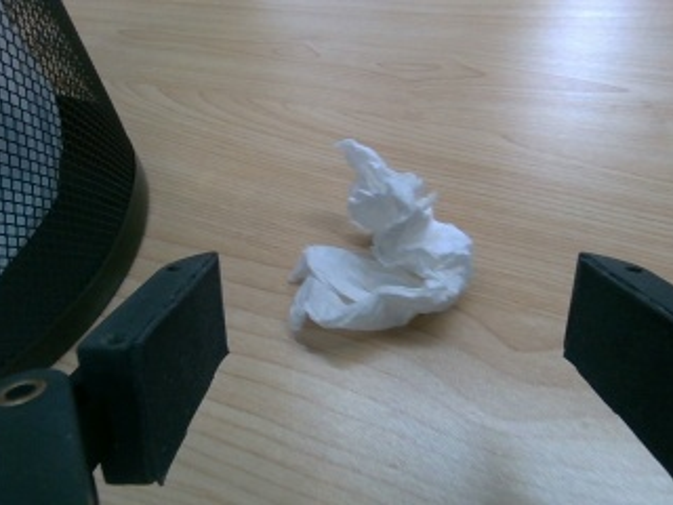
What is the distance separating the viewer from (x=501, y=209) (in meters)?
0.189

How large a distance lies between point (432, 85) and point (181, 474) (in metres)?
0.216

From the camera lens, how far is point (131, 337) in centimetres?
6.6

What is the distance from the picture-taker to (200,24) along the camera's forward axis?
322mm

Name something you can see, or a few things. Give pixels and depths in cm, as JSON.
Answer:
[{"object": "crumpled white tissue", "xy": [383, 257], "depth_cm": 15.3}]

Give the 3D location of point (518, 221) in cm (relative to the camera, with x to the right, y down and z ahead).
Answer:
(7.5, -1.2, 18.4)

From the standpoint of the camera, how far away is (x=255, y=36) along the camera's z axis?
0.989ft

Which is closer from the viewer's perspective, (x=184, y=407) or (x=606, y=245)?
(x=184, y=407)

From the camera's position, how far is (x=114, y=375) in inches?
2.55

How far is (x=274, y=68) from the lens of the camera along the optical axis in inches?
10.84

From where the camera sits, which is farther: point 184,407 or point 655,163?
point 655,163

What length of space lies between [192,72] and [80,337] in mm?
179

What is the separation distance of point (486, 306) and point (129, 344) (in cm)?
12.9

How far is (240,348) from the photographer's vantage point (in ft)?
0.540

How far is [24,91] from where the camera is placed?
0.167 m

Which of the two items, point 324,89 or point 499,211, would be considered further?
point 324,89

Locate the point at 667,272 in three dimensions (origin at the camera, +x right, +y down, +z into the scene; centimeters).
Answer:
(12.2, 0.7, 16.2)

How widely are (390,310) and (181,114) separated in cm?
17.8
